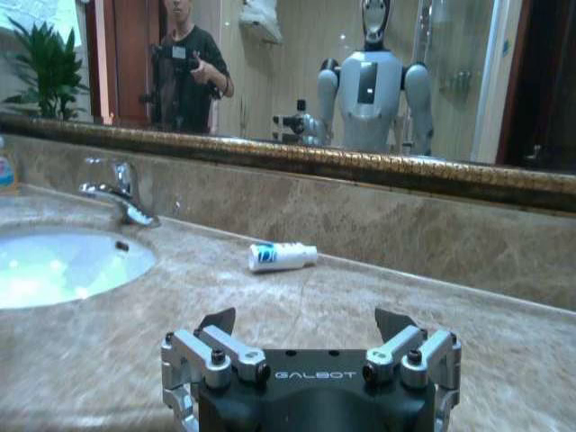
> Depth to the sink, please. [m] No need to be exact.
0.59 m.
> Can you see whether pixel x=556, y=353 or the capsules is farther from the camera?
Can't see any capsules.
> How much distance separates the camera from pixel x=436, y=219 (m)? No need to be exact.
0.56 m.
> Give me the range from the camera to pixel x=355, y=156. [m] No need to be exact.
0.60 m.
